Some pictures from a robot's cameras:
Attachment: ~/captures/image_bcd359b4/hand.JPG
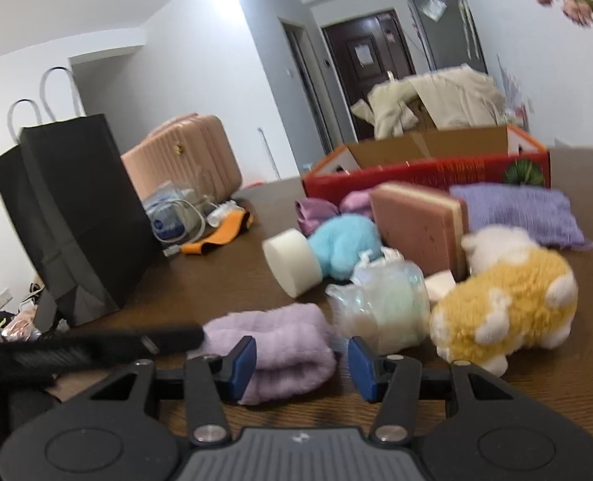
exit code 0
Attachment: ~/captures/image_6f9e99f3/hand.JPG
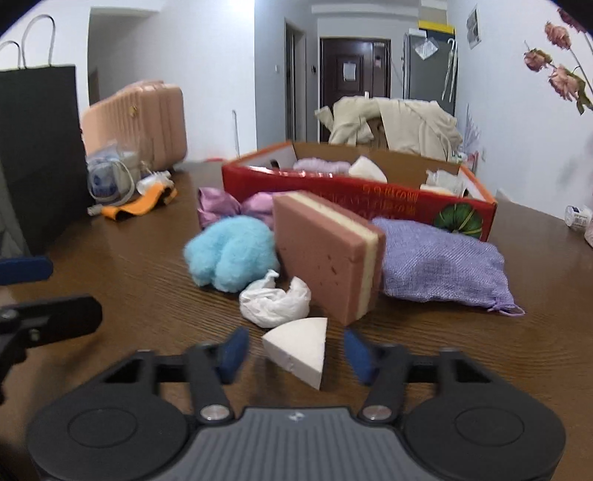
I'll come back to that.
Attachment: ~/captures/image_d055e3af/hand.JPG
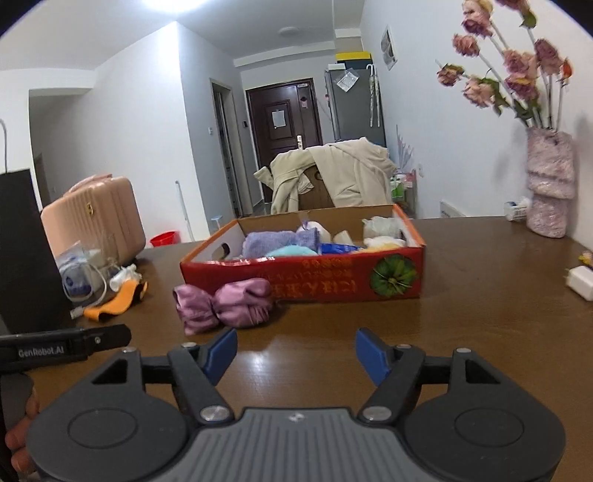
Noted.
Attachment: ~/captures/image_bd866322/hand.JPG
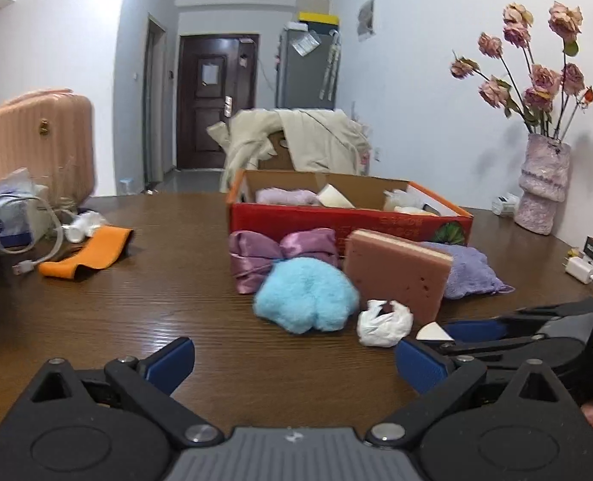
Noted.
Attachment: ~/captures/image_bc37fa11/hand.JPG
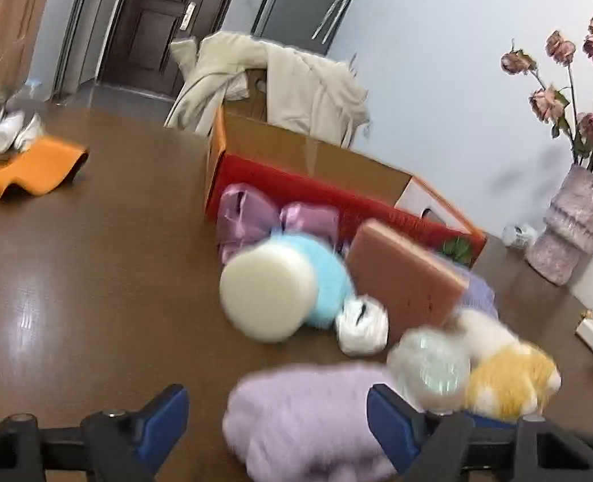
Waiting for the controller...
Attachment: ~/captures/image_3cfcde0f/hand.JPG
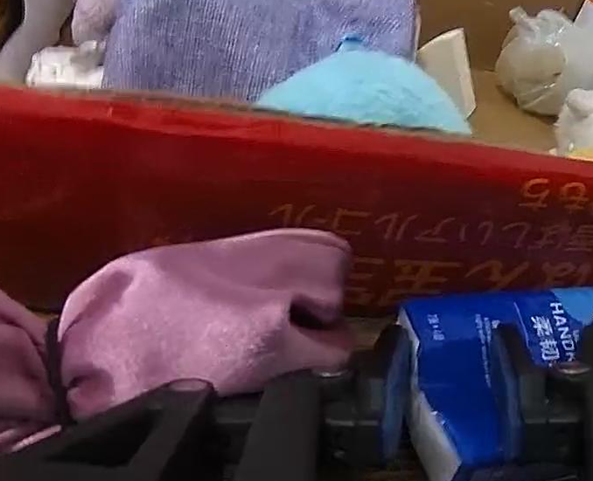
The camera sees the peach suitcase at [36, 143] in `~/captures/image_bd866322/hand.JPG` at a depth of 39.9 cm.
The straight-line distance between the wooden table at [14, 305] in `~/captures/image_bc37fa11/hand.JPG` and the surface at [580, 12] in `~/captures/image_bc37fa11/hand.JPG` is 136.2 cm.
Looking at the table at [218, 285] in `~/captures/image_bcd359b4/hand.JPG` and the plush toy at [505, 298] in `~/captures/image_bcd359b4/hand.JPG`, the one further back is the table.
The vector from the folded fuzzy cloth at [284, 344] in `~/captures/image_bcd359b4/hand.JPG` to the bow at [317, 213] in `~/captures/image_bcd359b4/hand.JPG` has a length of 22.3 cm.
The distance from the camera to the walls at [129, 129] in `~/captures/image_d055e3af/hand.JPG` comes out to 243.4 cm.
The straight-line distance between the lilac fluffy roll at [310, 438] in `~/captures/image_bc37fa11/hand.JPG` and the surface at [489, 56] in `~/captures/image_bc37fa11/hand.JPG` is 145.9 cm.
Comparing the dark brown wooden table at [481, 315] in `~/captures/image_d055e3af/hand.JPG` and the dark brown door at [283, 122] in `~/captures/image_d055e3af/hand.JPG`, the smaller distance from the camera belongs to the dark brown wooden table.
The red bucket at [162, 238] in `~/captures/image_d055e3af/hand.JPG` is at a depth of 284.6 cm.
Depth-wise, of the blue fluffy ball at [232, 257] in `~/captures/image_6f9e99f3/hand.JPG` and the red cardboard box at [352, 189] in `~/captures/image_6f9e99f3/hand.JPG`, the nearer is the blue fluffy ball.
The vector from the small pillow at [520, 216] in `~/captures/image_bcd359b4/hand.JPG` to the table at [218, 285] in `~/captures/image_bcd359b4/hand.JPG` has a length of 35.2 cm.
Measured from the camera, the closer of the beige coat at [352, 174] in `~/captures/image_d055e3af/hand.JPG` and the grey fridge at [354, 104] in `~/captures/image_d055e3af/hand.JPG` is the beige coat.
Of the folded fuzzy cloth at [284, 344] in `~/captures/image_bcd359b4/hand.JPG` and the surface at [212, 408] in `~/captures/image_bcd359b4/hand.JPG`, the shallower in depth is the surface at [212, 408] in `~/captures/image_bcd359b4/hand.JPG`.
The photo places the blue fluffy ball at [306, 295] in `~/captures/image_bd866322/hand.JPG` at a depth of 27.2 cm.
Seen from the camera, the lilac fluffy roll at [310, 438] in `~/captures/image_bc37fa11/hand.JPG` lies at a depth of 16.8 cm.
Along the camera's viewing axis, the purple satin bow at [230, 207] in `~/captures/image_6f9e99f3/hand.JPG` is 28.6 cm out.
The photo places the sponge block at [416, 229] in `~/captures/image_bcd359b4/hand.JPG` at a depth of 25.7 cm.
